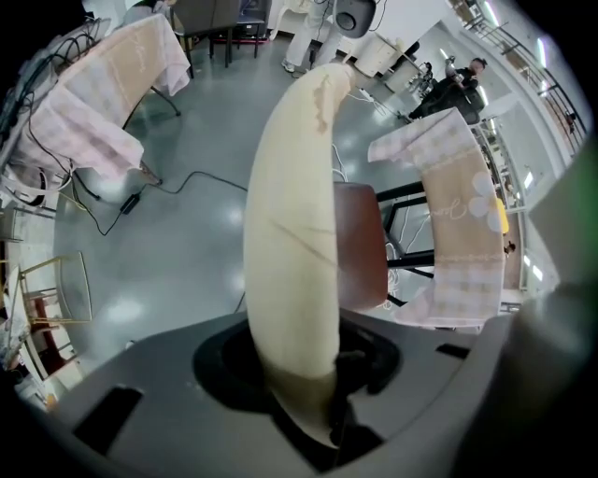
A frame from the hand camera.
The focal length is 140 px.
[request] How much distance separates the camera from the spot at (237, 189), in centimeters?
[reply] Approximately 68.2cm.
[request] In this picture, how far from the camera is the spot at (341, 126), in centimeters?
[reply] Approximately 96.5cm.
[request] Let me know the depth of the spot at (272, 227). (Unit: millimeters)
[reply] Approximately 64mm.
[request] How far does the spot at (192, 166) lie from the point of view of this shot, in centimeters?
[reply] Approximately 60.8cm.
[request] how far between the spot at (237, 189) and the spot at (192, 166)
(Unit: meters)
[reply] Approximately 0.295m.
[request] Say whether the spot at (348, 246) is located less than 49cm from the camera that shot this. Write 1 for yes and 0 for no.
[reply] 1
